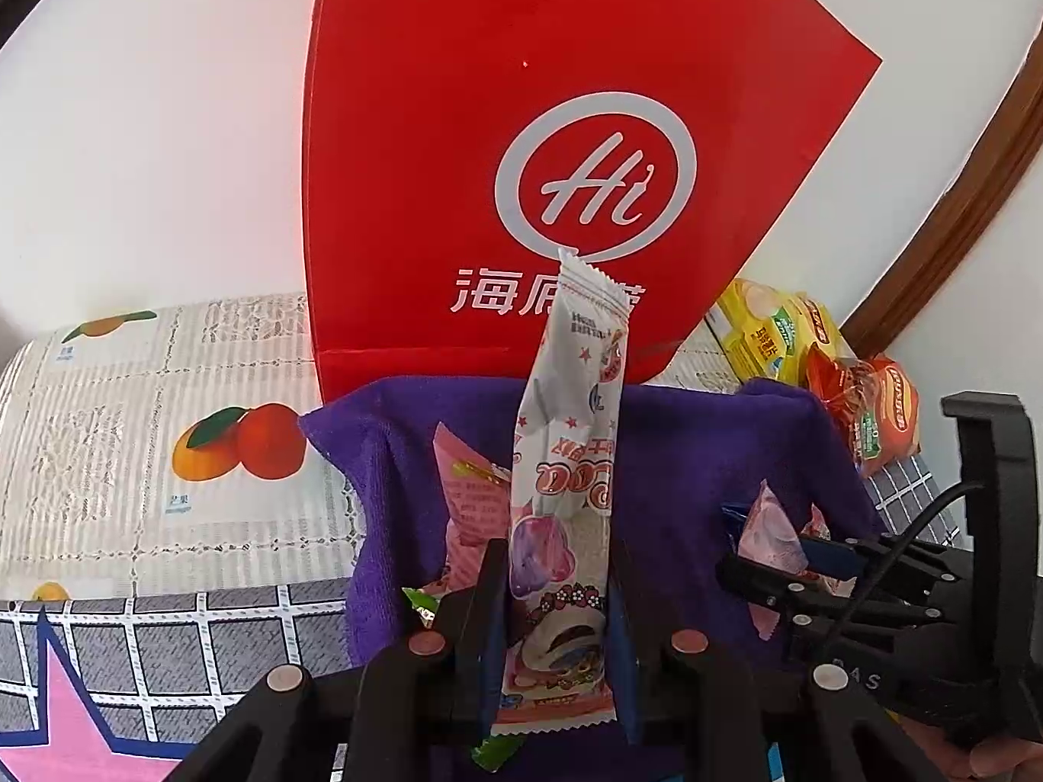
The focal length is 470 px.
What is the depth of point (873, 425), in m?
0.345
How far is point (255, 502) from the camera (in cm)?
20.2
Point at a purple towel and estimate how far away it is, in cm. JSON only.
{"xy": [691, 453], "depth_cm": 30.0}
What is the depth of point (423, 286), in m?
0.192
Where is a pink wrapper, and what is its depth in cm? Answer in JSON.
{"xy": [556, 687], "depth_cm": 10.3}
